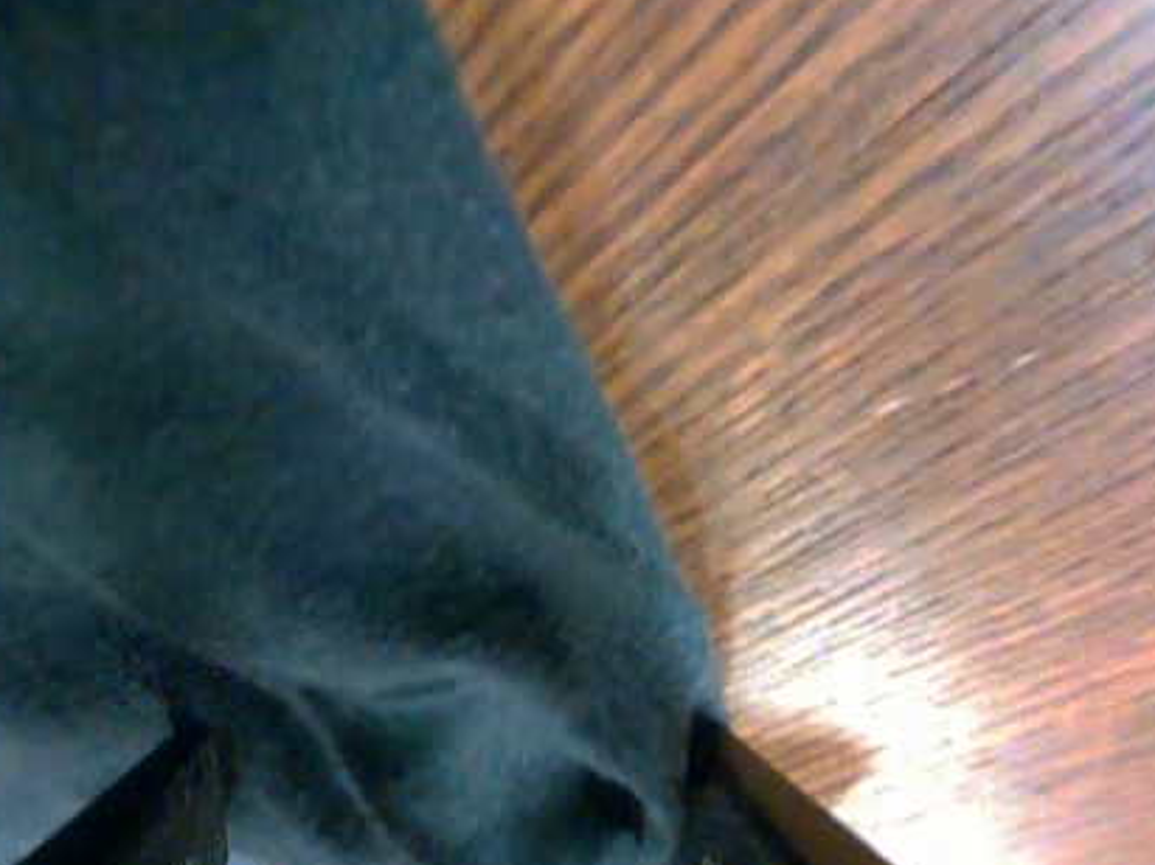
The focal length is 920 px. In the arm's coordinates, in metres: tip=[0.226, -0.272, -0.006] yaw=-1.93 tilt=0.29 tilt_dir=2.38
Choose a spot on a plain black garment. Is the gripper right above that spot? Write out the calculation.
Plain black garment: at (82, 419)
Where the gripper would land: (449, 771)
Offset right in the image ≈ -0.028 m
Offset up in the image ≈ 0.044 m
Image right, in the arm's axes = (cos(yaw), sin(yaw)) = (cos(-1.93), sin(-1.93)) = (-0.352, -0.936)
Image up, in the arm's axes = (-sin(yaw), cos(yaw)) = (0.936, -0.352)
Move = offset right × image right + offset up × image up = -0.028 × (-0.352, -0.936) + 0.044 × (0.936, -0.352) = (0.051, 0.011) m
Goal = tip + move = (0.226, -0.272) + (0.051, 0.011) = (0.277, -0.261) m
Distance to move = √(0.051² + 0.011²) = 0.052 m
Lined up (within 0.02 m)? 0.052 ≥ 0.02, so no
